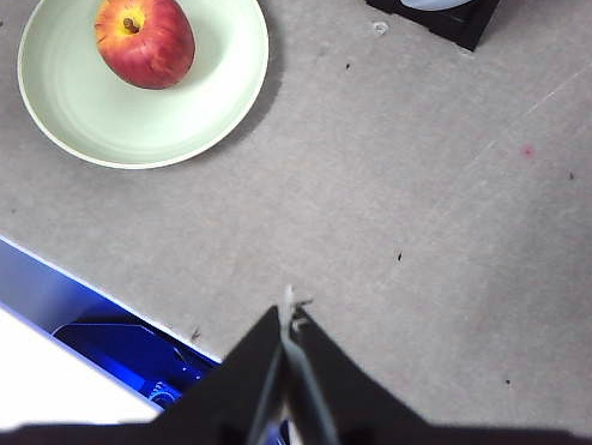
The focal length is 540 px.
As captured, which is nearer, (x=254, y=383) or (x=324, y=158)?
(x=254, y=383)

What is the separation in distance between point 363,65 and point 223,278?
0.21 m

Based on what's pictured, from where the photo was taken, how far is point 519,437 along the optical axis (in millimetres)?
58

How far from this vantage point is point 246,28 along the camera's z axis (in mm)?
448

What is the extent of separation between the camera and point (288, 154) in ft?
1.42

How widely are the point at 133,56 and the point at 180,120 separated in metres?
0.07

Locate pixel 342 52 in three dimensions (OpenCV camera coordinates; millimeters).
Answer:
(39, -144, 456)

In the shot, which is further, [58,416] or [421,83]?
[421,83]

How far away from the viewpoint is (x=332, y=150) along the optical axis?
43.4cm

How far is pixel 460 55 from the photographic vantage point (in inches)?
17.84

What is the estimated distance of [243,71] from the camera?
0.44 m

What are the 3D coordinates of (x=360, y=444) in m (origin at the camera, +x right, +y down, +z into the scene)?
(0.008, 0.026, 0.065)

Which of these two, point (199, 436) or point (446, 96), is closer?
point (199, 436)

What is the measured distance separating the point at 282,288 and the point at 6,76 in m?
0.29

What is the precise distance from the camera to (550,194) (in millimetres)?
422

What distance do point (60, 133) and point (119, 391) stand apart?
0.20 metres

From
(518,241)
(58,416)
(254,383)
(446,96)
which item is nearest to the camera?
(254,383)

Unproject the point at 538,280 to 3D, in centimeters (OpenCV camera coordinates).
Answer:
(18.0, 4.3, 40.5)

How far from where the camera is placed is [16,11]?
0.47 meters

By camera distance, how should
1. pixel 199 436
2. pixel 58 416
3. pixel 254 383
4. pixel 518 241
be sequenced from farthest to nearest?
pixel 518 241 → pixel 58 416 → pixel 254 383 → pixel 199 436

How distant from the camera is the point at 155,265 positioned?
1.345 ft

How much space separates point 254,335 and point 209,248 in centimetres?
30.9

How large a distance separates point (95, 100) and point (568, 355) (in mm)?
411
